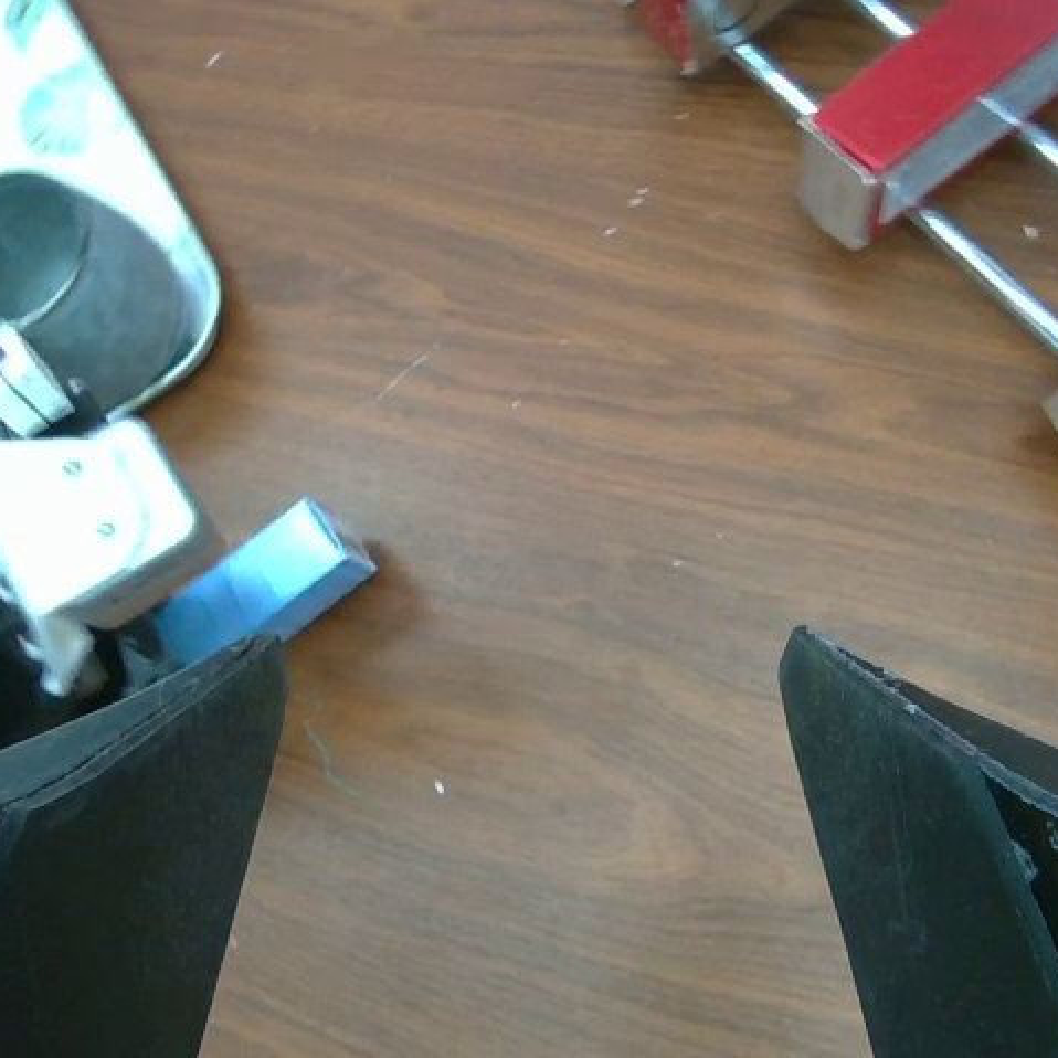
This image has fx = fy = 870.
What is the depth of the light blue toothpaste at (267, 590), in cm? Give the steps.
True span: about 8.4 cm
Endpoints: (174, 662), (344, 532)
Span in the image = sqrt((344 - 174)^2 + (662 - 532)^2) = 214 px
Distance = focal length * true span / span in the image = 870 * 8.4 / 214 = 34.1 cm
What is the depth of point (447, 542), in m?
0.40
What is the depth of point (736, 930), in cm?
33.5
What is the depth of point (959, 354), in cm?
37.5
